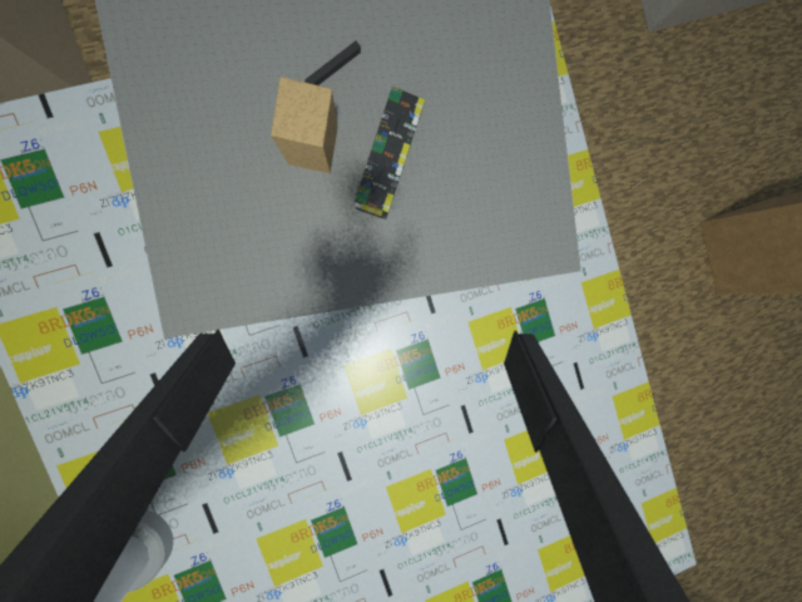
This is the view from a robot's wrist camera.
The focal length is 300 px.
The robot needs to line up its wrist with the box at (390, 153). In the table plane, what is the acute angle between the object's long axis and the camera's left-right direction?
72 degrees

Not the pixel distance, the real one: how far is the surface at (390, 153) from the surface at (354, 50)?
15 centimeters

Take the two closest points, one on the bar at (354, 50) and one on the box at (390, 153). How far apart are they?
7 centimeters

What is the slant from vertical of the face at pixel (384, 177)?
90 degrees

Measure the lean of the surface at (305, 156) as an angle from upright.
0 degrees

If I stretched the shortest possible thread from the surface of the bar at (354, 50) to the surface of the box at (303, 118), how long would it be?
4 centimeters

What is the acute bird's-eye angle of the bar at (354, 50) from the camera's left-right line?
40 degrees

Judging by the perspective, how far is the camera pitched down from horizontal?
82 degrees

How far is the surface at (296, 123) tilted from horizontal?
0 degrees

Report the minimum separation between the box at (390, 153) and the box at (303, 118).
4 centimeters

